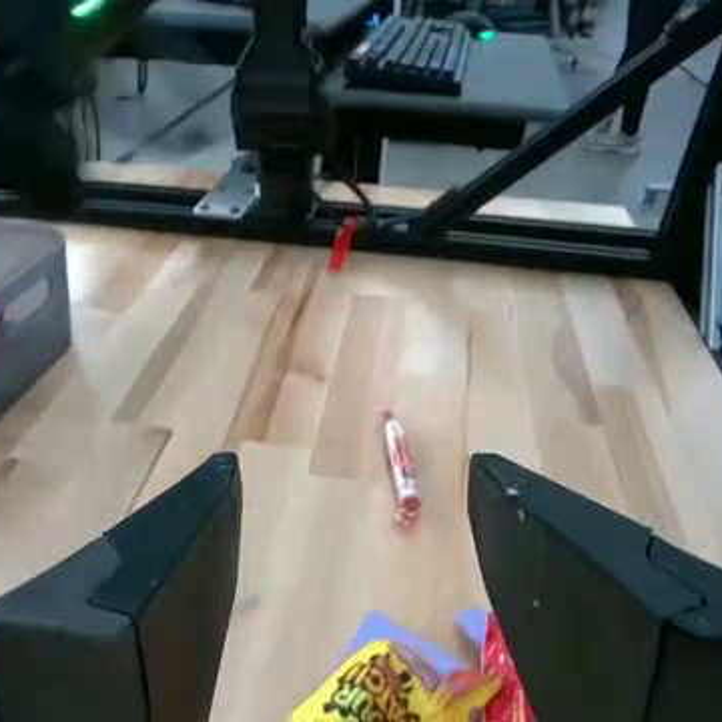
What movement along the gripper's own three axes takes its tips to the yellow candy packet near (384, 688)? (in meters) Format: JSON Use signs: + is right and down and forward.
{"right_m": 0.022, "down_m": 0.145, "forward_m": 0.095}

